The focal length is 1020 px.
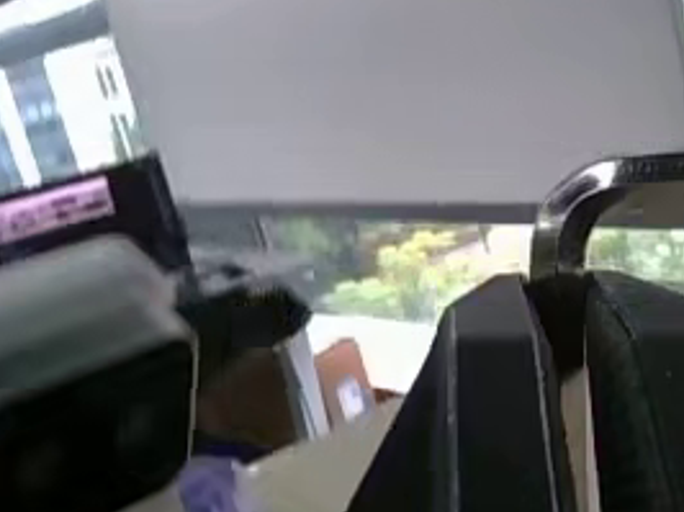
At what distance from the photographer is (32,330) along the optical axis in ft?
0.55

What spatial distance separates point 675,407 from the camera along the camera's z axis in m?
0.07

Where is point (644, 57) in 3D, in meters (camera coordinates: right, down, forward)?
(0.294, -0.193, 0.971)

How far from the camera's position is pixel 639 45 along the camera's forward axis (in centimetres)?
97.1

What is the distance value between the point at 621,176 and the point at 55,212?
1.37 metres

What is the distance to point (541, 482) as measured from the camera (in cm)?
6.6

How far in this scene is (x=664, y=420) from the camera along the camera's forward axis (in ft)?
0.23

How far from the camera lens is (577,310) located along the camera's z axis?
9.4cm

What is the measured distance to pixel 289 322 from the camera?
0.753 feet

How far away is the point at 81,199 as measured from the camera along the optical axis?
141.3cm

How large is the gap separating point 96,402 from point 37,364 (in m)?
0.01

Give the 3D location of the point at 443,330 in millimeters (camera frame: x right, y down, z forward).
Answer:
(8, 6, 84)

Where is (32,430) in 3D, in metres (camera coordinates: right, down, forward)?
(-0.049, 0.028, 0.164)

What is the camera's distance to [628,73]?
3.246ft
